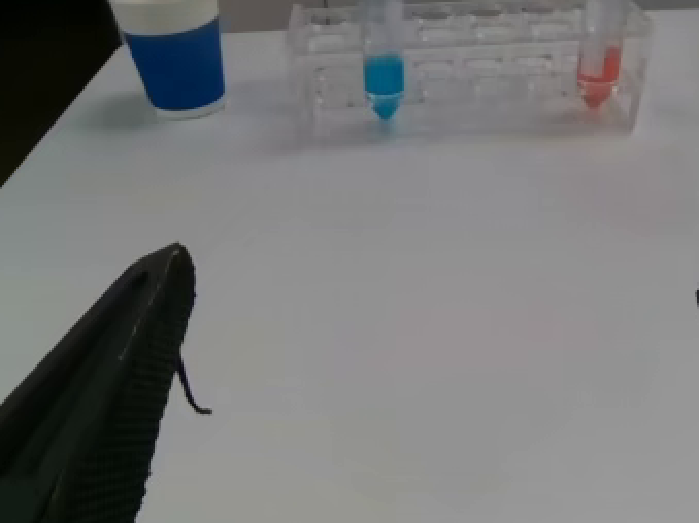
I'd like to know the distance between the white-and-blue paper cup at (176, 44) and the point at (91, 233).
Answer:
6.3in
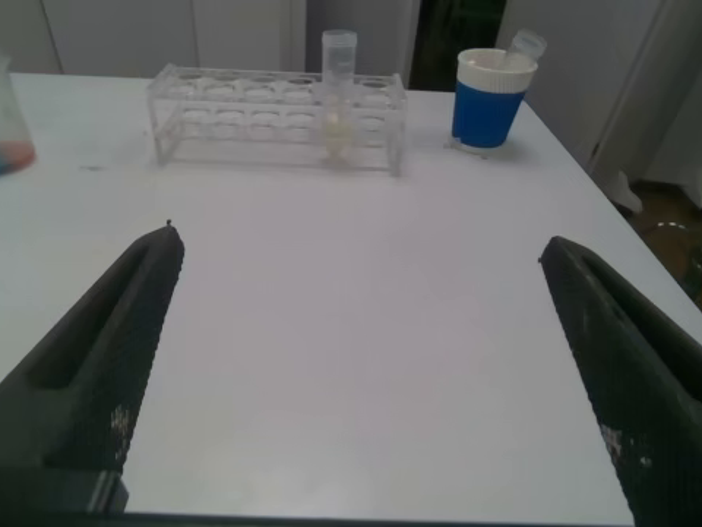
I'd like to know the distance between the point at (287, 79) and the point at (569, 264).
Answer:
16.5in
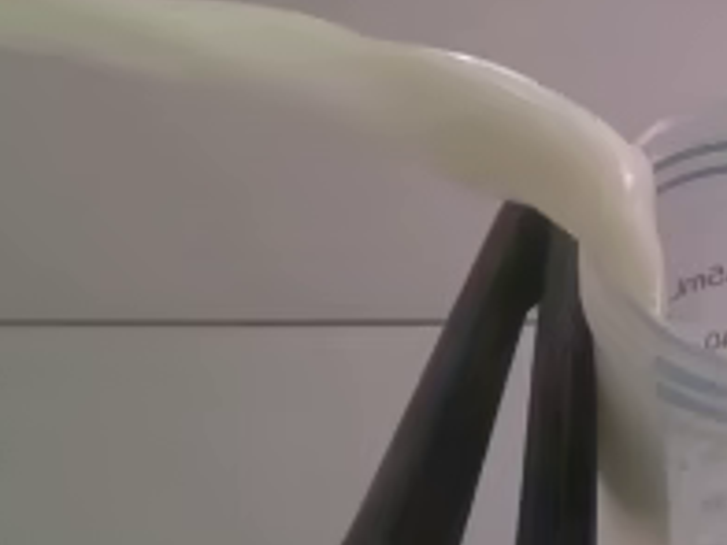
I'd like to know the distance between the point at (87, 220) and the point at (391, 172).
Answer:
10.7in
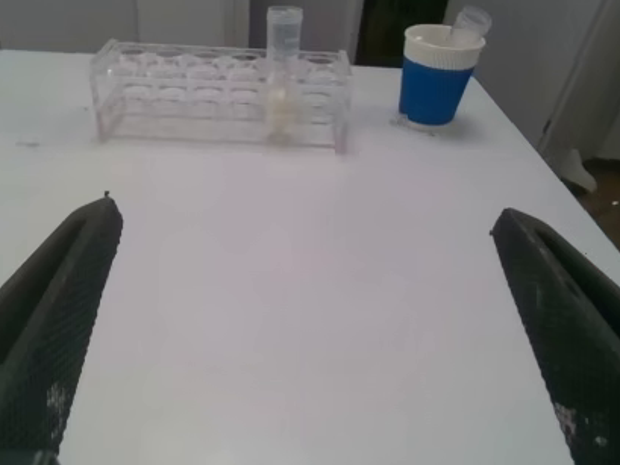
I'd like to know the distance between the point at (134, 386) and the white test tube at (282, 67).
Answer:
12.2in
